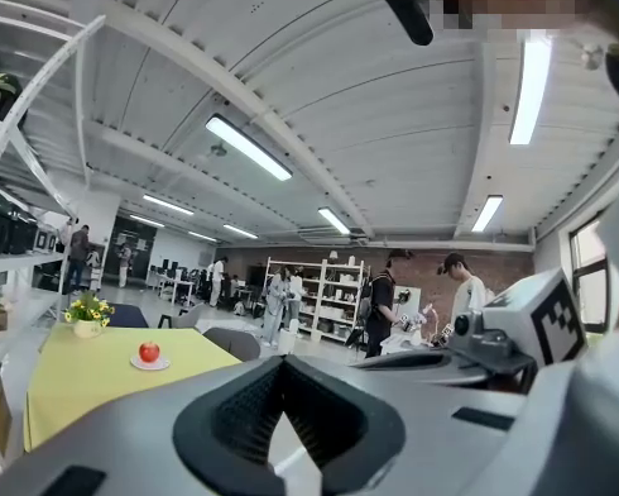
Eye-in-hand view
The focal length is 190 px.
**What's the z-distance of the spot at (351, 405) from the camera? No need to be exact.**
around 6 cm

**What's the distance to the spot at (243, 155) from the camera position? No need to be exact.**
around 263 cm

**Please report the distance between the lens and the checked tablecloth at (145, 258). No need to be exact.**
not visible

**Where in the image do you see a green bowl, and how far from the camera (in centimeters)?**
not in frame

